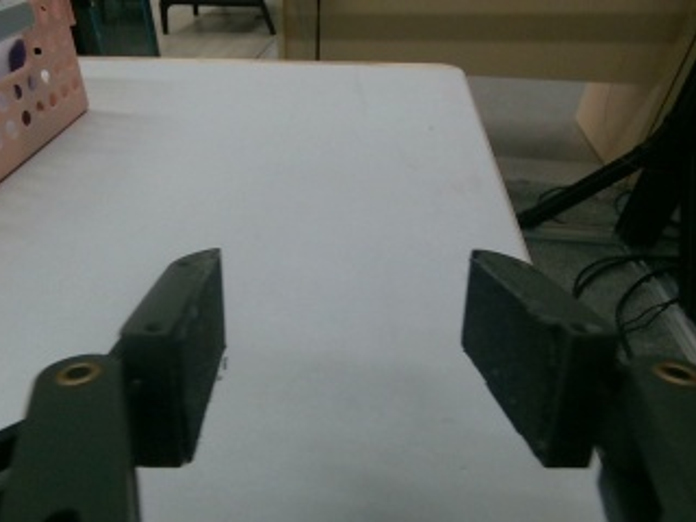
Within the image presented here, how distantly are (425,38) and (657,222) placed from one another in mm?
844

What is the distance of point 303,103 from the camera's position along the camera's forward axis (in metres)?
0.348

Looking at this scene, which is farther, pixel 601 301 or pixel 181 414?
pixel 601 301

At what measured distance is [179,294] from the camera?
0.078 metres

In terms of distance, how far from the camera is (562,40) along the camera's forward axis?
147.2 cm

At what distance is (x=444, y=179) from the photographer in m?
0.262

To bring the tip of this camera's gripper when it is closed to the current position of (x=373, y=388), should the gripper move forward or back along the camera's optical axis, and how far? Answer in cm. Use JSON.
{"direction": "forward", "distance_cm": 4.1}

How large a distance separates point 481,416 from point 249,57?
9.764 ft

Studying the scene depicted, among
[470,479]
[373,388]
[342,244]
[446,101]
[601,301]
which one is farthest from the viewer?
[601,301]

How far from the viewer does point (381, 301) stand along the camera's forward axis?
186mm

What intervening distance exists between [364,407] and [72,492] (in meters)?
0.109

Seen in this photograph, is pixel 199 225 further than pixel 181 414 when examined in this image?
Yes

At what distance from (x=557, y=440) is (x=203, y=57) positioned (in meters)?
3.108

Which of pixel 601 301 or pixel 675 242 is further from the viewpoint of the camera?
pixel 675 242

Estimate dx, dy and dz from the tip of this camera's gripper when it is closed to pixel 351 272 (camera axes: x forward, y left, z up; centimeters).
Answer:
(8.6, -0.2, 0.1)

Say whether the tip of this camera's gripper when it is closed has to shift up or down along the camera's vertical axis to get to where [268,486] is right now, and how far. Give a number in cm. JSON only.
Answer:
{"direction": "down", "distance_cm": 5.5}

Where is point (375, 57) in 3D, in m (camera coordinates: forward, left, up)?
(1.512, -0.084, 0.647)

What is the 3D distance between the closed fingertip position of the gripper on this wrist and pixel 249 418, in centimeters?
6.0

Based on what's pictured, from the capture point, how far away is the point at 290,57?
1.520 m

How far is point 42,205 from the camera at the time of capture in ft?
0.764

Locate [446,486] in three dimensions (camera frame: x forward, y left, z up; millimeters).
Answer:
(130, -26, -61)

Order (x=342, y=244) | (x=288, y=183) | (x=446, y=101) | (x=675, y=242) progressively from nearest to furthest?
(x=342, y=244) < (x=288, y=183) < (x=446, y=101) < (x=675, y=242)

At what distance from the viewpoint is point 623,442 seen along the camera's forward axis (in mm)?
67

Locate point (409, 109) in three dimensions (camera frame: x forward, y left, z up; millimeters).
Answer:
(339, -43, 107)

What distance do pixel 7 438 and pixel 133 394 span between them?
1.6cm

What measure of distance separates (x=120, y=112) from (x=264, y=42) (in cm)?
301.0

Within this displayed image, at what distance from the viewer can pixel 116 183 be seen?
0.830ft
